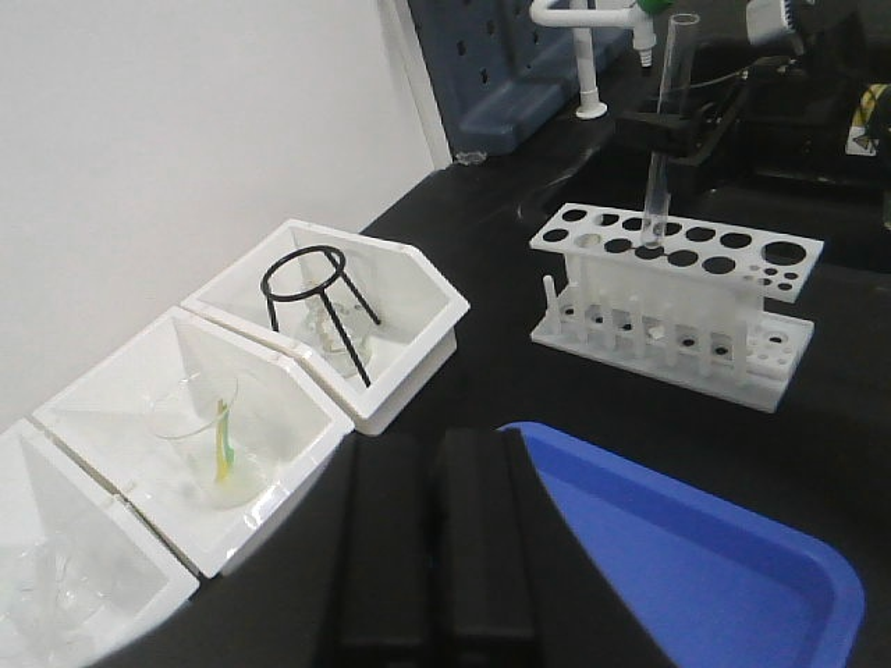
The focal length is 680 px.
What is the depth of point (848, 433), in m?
0.505
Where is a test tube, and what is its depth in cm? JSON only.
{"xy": [682, 24], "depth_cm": 44.9}
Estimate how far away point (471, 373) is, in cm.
65.3
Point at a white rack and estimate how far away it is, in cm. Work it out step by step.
Position in the image: (673, 313)
Endpoints: (654, 378), (683, 219)
Apparent size = √((683 − 654)² + (378 − 219)²) = 162 px
Real size ≈ 13.7 cm
Distance = focal length × real size ÷ apparent size = 680 × 13.7 ÷ 162 = 57.5 cm
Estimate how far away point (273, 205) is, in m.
0.804
